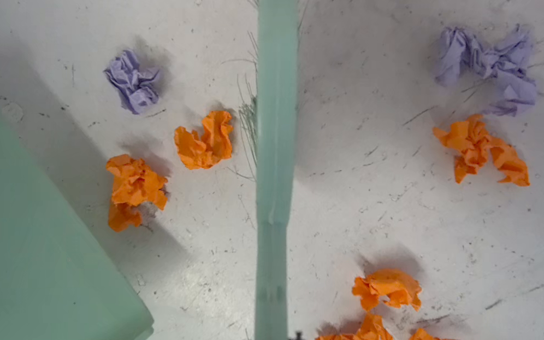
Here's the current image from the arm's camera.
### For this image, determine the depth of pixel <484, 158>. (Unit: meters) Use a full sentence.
Measured from the camera, pixel <484, 158> is 0.203 meters away.

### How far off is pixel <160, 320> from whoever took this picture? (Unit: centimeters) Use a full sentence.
From where the picture was taken, pixel <160, 320> is about 23.8 centimeters away.

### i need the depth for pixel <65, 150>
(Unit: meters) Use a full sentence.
The estimated depth of pixel <65, 150> from the camera is 0.226 meters.

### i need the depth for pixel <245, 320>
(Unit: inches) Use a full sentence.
The distance between the lens and pixel <245, 320> is 9.3 inches.

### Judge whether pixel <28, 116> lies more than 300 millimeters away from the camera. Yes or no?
no

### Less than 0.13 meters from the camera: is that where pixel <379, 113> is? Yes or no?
no

